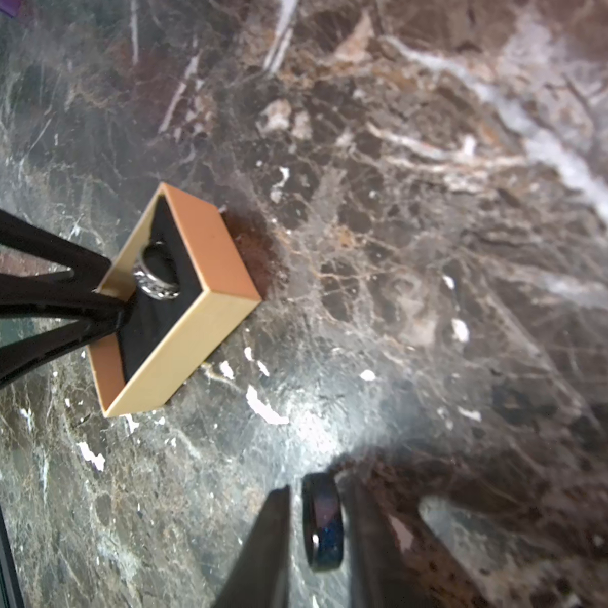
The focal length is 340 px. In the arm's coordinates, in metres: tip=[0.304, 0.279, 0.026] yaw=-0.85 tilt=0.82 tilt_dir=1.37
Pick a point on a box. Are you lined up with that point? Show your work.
Box: at (179, 352)
Going straight down, the gripper lands at: (315, 507)
Offset right in the picture ≈ -0.054 m
Offset up in the picture ≈ 0.041 m
Picture right, in the arm's axes = (cos(yaw), sin(yaw)) = (cos(-0.85), sin(-0.85)) = (0.660, -0.751)
Picture up, in the arm's axes = (-sin(yaw), cos(yaw)) = (0.751, 0.660)
Move = offset right × picture right + offset up × picture up = -0.054 × (0.660, -0.751) + 0.041 × (0.751, 0.660) = (-0.005, 0.068) m
Goal = tip + move = (0.304, 0.279) + (-0.005, 0.068) = (0.299, 0.347) m
Distance to move = √((-0.005)² + 0.068²) = 0.068 m
Lined up (within 0.02 m)? 0.068 ≥ 0.02, so no
